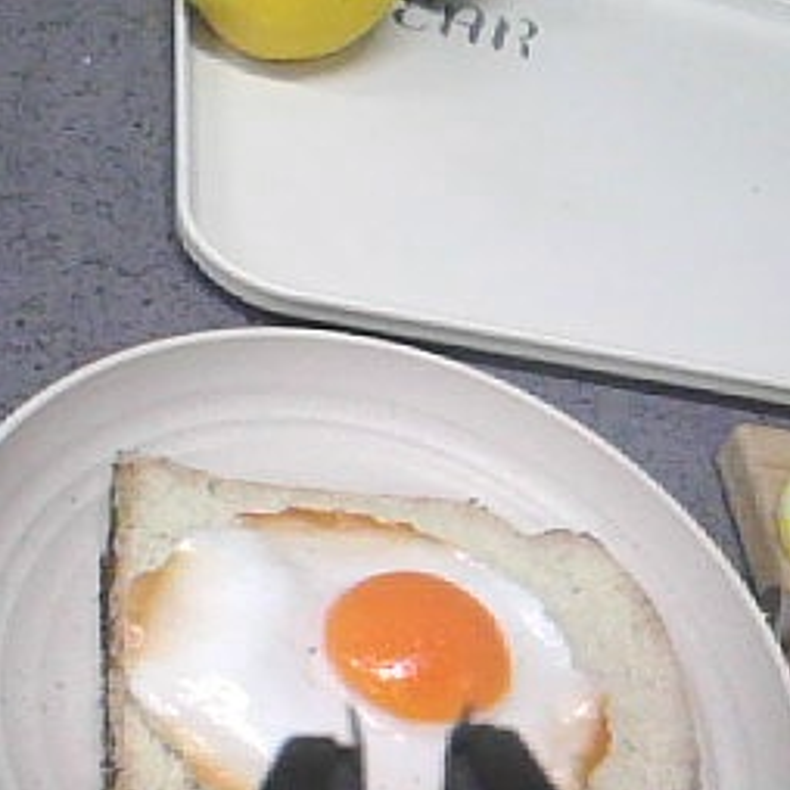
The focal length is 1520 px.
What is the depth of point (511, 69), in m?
0.562
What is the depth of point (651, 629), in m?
0.363
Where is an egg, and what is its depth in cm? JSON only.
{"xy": [287, 623], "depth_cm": 32.1}
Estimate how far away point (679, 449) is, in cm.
44.5
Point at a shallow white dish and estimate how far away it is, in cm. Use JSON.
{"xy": [281, 405], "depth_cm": 38.8}
